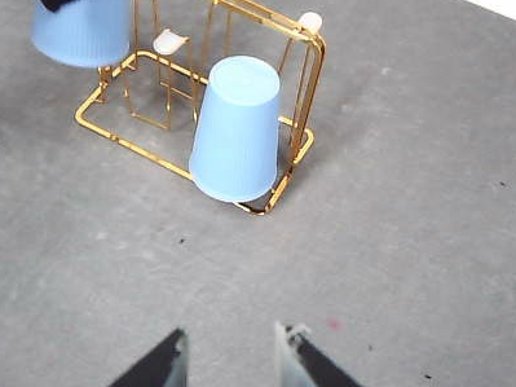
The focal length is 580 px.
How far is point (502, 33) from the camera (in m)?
0.754
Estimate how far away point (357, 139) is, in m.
0.632
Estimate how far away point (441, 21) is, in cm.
75.3
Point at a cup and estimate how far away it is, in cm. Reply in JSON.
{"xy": [234, 167], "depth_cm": 49.0}
